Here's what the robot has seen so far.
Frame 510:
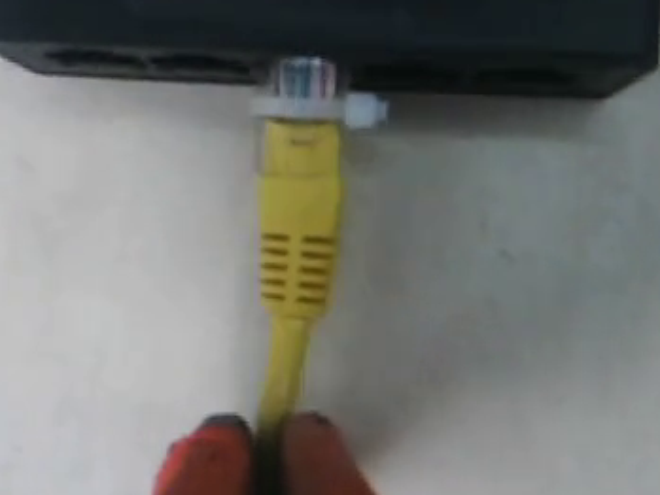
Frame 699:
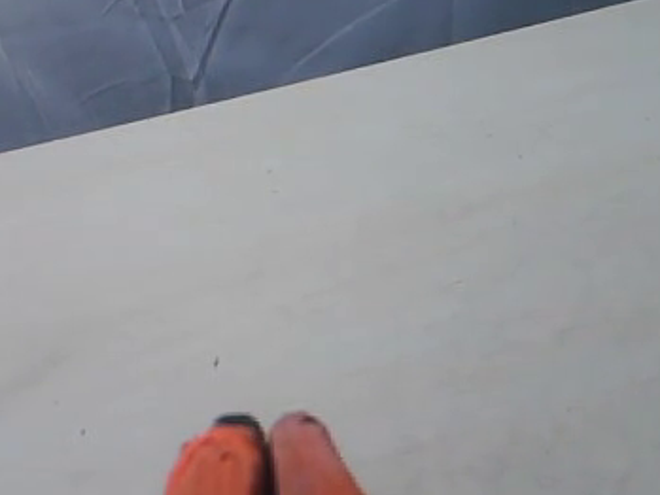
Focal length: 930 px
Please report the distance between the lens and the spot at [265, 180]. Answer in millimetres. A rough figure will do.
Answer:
646 mm.
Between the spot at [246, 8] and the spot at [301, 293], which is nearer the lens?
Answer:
The spot at [301, 293].
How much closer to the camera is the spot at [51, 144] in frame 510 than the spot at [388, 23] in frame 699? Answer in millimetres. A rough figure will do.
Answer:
734 mm.
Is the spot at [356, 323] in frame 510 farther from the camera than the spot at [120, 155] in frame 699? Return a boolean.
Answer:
False
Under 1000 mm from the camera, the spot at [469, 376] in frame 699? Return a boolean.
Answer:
True
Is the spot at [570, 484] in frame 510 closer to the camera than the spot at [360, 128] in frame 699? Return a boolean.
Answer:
True
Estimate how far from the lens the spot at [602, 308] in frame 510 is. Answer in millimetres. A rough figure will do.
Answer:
132 mm.
